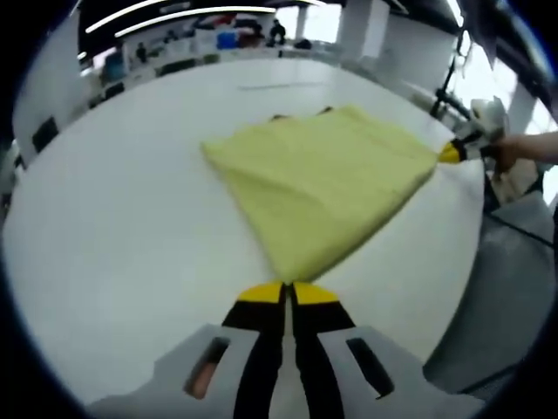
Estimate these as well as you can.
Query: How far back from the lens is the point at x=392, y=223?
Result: It's about 17.5 cm away.
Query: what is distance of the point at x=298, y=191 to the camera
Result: Approximately 18.2 cm.
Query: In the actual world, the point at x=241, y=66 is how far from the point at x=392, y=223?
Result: approx 82.3 cm
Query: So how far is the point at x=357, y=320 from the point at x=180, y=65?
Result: The distance is about 333.7 cm.
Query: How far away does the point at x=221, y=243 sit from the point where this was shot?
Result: Roughly 14.5 cm from the viewpoint.
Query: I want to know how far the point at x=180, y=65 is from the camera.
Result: Maybe 189.3 cm.
